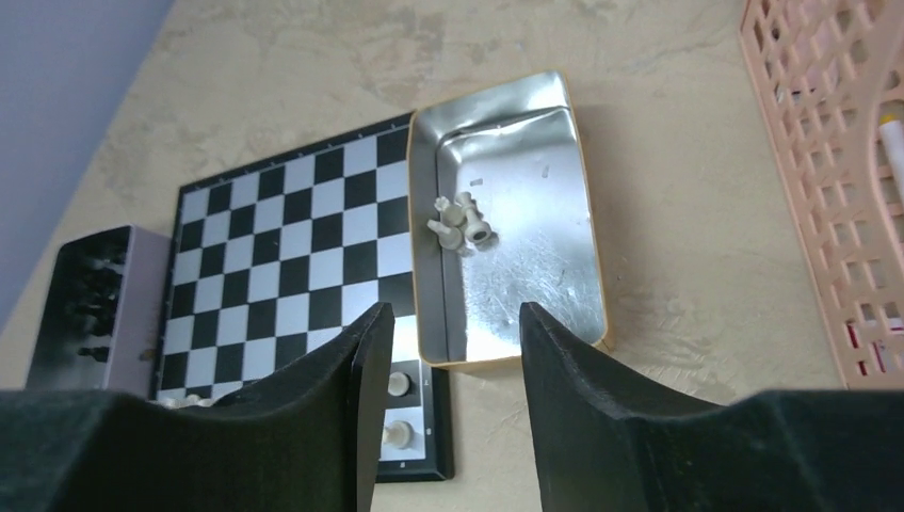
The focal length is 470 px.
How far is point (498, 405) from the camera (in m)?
0.31
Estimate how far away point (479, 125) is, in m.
0.36
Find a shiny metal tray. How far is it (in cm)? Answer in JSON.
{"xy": [494, 144], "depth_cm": 36.2}
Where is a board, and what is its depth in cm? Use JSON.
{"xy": [290, 251], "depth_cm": 38.9}
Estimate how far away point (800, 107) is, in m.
0.24
